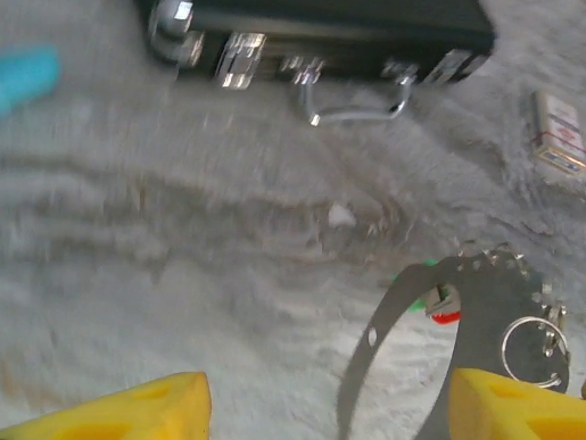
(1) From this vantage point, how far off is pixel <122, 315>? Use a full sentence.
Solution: The scene depth at pixel <122, 315> is 24.2 cm.
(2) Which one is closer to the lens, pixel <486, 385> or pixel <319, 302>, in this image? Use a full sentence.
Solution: Comparing pixel <486, 385> and pixel <319, 302>, the smaller distance from the camera belongs to pixel <486, 385>.
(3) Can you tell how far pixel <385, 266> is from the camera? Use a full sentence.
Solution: The scene depth at pixel <385, 266> is 31.8 cm.
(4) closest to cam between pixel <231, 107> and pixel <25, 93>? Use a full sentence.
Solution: The nearer to the camera, of pixel <231, 107> and pixel <25, 93>, is pixel <25, 93>.
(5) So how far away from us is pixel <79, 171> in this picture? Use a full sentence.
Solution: The photo places pixel <79, 171> at a depth of 26.6 cm.
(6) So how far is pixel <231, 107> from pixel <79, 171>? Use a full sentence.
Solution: Between pixel <231, 107> and pixel <79, 171>, the distance is 11.3 cm.
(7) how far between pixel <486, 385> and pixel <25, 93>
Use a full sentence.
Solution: Taking depth into account, pixel <486, 385> and pixel <25, 93> are 27.6 cm apart.
